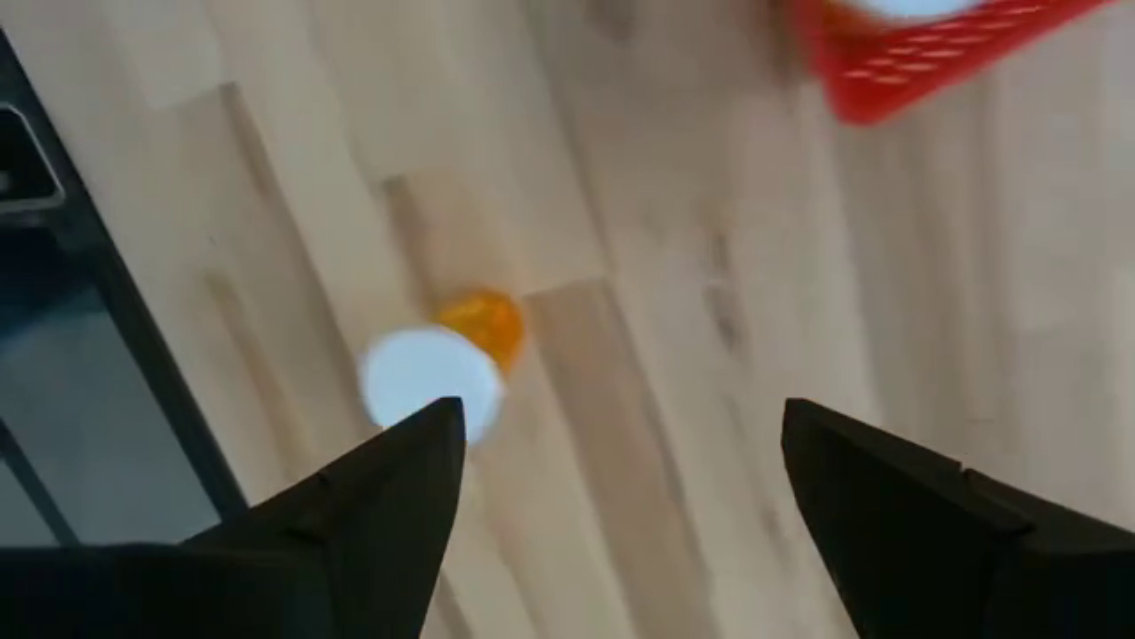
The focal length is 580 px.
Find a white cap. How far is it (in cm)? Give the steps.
Position in the image: (422, 364)
Edge pixels: (361, 368), (504, 393)
Span in pixels = sqrt((504 - 361)**2 + (393 - 368)**2) = 145 px
True span ~ 4.9 cm
Distance from the camera = focal length * true span / span in pixels = 580 * 4.9 / 145 = 19.6 cm
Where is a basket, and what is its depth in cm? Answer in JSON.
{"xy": [884, 70], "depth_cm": 15.1}
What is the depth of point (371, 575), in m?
0.068
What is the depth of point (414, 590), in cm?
8.2
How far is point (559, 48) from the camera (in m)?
0.215
